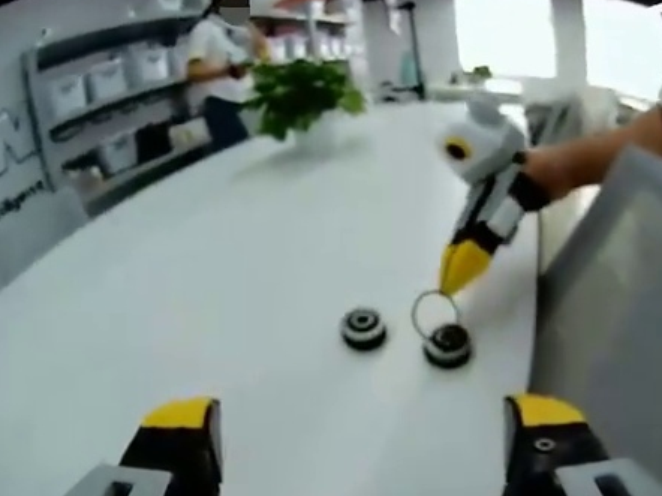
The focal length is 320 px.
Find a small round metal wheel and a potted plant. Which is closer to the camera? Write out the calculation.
Small round metal wheel: at (363, 325), depth ≈ 28.3 cm
Potted plant: at (300, 95), depth ≈ 77.2 cm
Compare the depths: 28.3 < 77.2
Closer to the camera: small round metal wheel
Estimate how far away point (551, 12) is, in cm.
304.1
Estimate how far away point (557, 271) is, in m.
0.315
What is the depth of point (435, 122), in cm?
115.7
